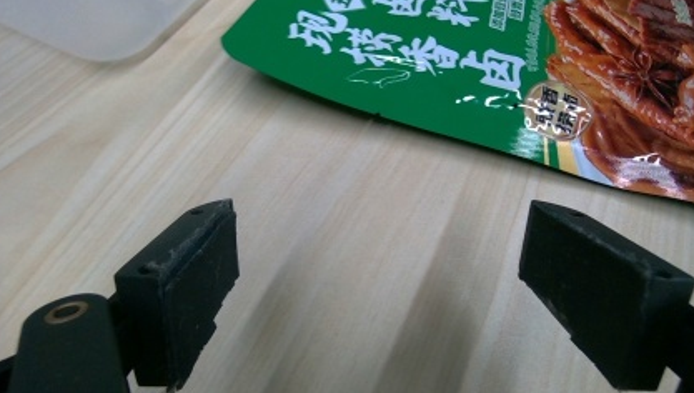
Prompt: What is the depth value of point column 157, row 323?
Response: Estimated at 0.062 m.

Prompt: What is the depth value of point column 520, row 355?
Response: Estimated at 0.111 m.

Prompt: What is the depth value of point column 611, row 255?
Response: Estimated at 0.068 m.

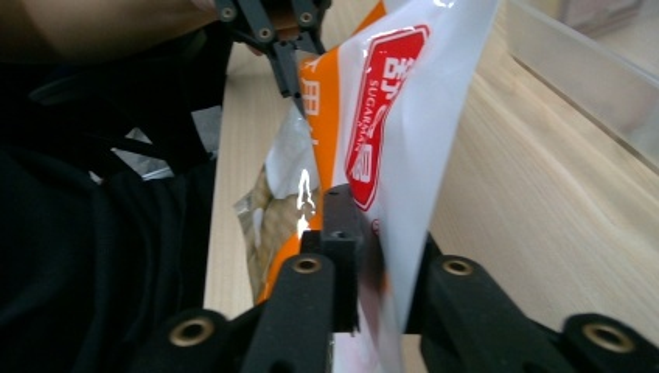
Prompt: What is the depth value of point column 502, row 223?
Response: Estimated at 0.183 m.

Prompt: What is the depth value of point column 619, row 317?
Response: Estimated at 0.141 m.

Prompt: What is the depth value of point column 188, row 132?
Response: Estimated at 0.502 m.

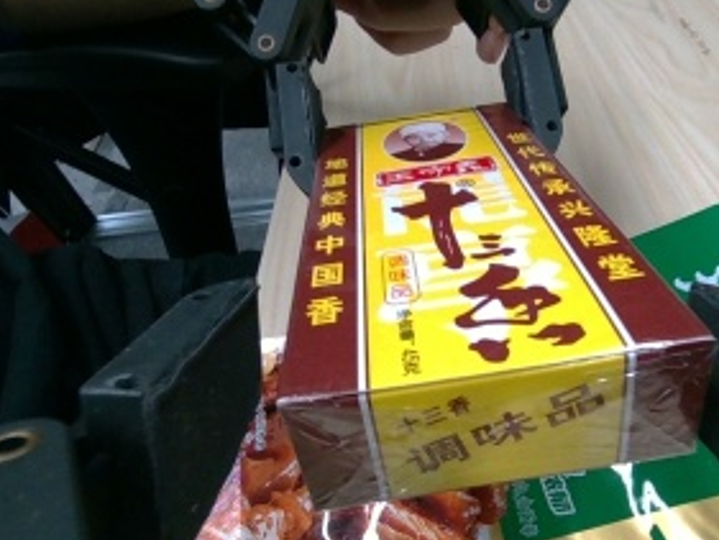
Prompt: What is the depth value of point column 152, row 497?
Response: Estimated at 0.067 m.

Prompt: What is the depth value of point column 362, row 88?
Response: Estimated at 0.379 m.

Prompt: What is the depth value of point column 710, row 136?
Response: Estimated at 0.272 m.

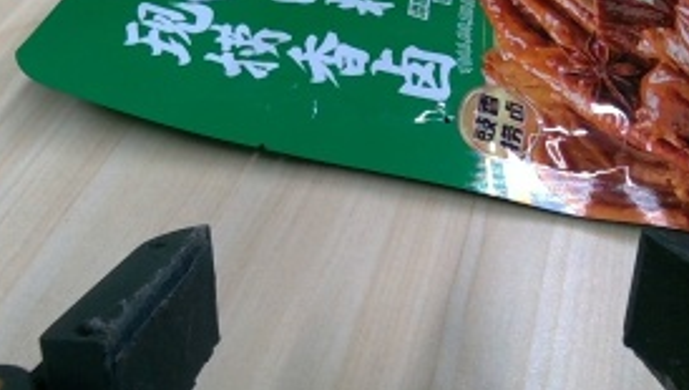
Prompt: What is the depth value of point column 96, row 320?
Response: Estimated at 0.066 m.

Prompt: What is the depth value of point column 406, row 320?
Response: Estimated at 0.140 m.

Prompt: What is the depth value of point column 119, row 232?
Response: Estimated at 0.147 m.

